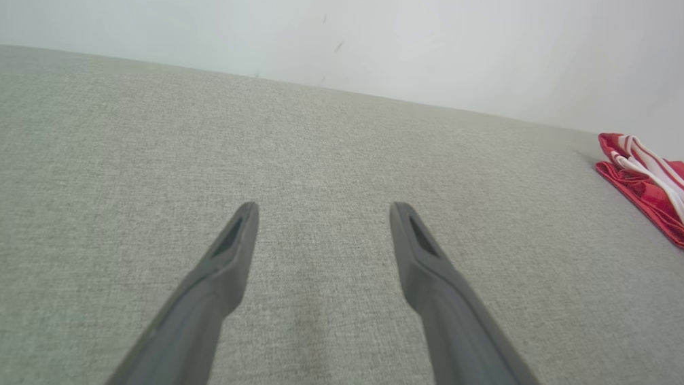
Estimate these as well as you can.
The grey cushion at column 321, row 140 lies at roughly 250mm from the camera.
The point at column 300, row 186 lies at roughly 203mm from the camera.
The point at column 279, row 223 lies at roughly 177mm from the camera.
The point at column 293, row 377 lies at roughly 128mm from the camera.
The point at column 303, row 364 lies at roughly 132mm from the camera.
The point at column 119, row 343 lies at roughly 116mm from the camera.
